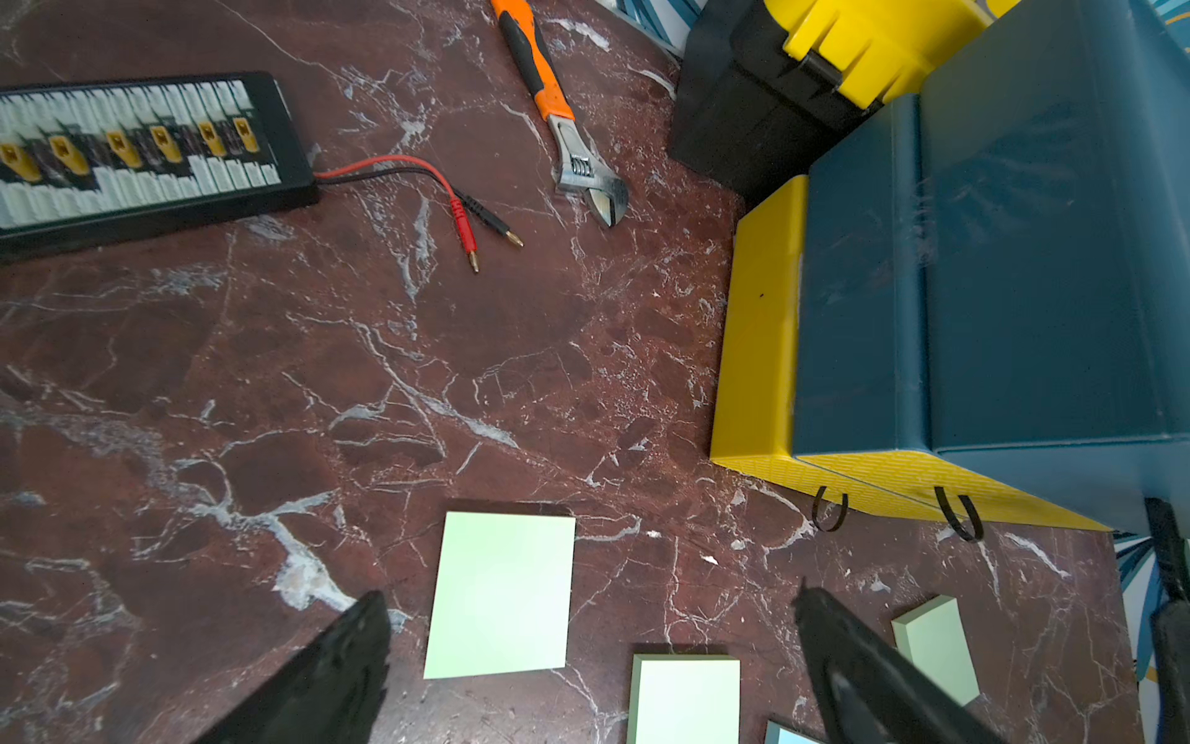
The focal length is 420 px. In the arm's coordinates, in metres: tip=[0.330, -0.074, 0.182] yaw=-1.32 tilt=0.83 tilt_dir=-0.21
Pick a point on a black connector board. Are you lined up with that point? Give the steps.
Black connector board: pixel (126, 159)
Where the gripper would land if lowered vertically: (469, 536)
Gap right in the picture ≈ -0.174 m
Gap up in the picture ≈ 0.170 m
Picture right, in the arm's axes = (cos(yaw), sin(yaw)) = (cos(-1.32), sin(-1.32)) = (0.248, -0.969)
Picture up, in the arm's axes = (-sin(yaw), cos(yaw)) = (0.969, 0.248)
Move = gap right * picture right + gap up * picture up = -0.174 * (0.248, -0.969) + 0.170 * (0.969, 0.248) = (0.122, 0.211) m
Goal = tip + move = (0.330, -0.074) + (0.122, 0.211) = (0.452, 0.137) m
Length of the move = sqrt(0.122^2 + 0.211^2) = 0.244 m
Lined up (within 0.02 m)? 0.244 >= 0.02, so no
